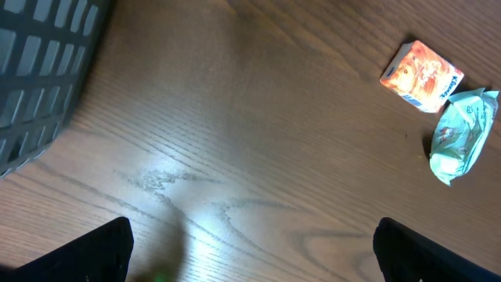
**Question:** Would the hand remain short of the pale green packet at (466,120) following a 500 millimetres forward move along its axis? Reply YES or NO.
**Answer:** NO

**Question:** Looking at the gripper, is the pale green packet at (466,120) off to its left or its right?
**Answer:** right

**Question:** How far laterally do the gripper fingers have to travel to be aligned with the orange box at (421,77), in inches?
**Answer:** 7.4 inches to the right

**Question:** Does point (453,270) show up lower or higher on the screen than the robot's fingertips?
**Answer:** lower

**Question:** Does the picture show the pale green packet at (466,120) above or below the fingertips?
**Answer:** above

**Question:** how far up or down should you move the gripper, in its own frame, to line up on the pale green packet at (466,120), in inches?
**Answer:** 1.5 inches down

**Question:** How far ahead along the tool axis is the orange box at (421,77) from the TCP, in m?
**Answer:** approx. 0.213 metres

